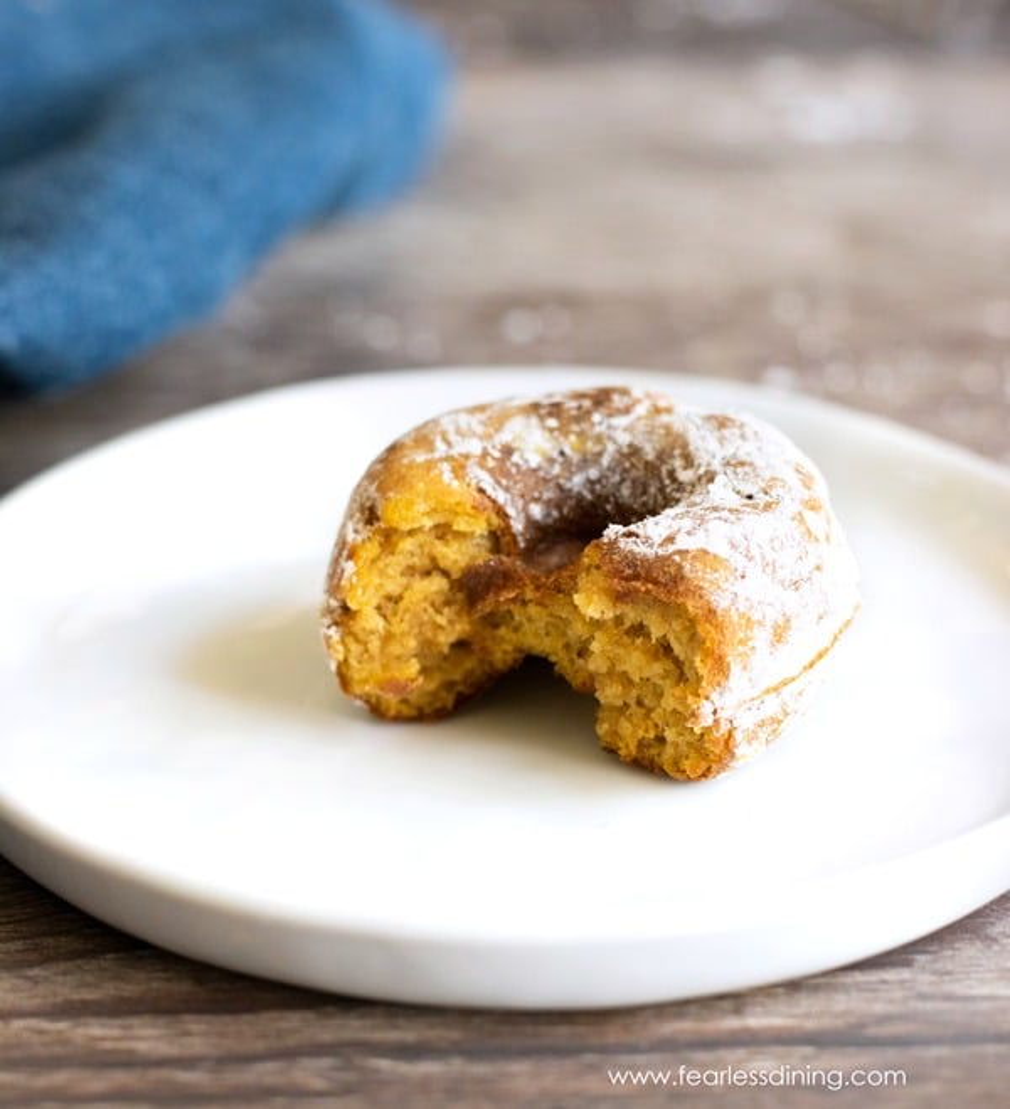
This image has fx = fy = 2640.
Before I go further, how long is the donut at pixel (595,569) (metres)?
At full length, the donut at pixel (595,569) measures close to 0.073 meters.
